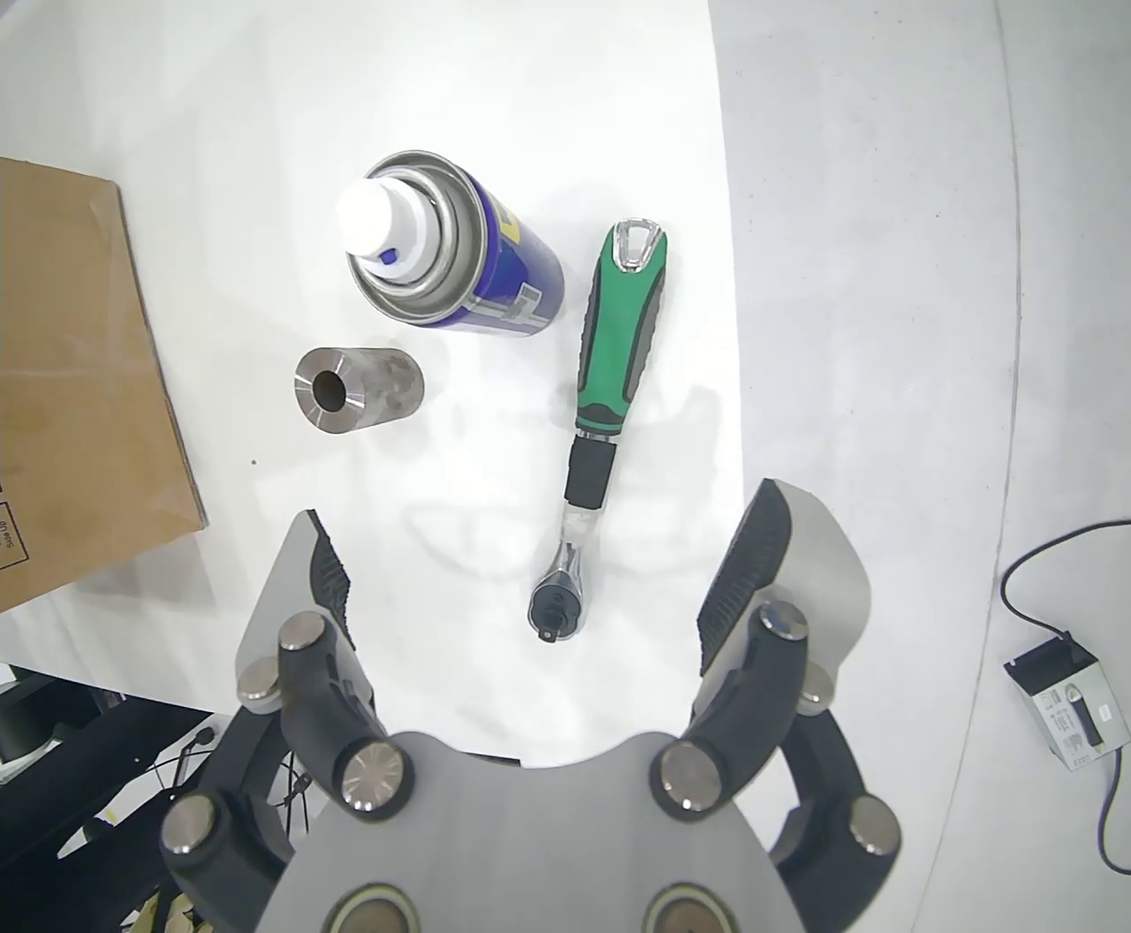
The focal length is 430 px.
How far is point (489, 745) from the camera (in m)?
0.297
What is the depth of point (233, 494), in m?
0.300
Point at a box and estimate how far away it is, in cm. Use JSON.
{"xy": [95, 484], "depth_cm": 24.7}
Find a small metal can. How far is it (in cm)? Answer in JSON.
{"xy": [492, 276], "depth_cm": 12.6}
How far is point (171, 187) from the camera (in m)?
0.242
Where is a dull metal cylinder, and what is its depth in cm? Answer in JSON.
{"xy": [343, 387], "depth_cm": 20.4}
